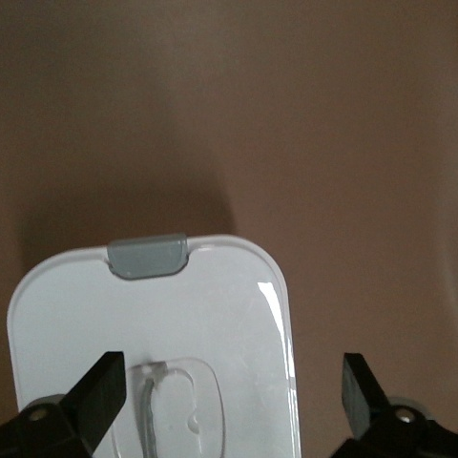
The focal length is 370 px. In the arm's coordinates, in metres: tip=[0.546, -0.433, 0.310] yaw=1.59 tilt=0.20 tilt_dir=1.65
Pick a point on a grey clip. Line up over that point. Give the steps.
Grey clip: at (149, 257)
Spot straight below the gripper: (208, 292)
Offset right in the picture ≈ -0.048 m
Offset up in the picture ≈ 0.034 m
Picture right, in the arm's axes = (cos(yaw), sin(yaw)) = (cos(1.59), sin(1.59)) = (-0.019, 1.000)
Picture up, in the arm's axes = (-sin(yaw), cos(yaw)) = (-1.000, -0.019)
Move = offset right · picture right + offset up · picture up = -0.048 · (-0.019, 1.000) + 0.034 · (-1.000, -0.019) = (-0.033, -0.049) m
New position = tip + move = (0.546, -0.433) + (-0.033, -0.049) = (0.513, -0.482) m
Distance to move = √((-0.033)² + (-0.049)²) = 0.059 m
Lined up before the move (within 0.02 m)? 0.059 ≥ 0.02, so no
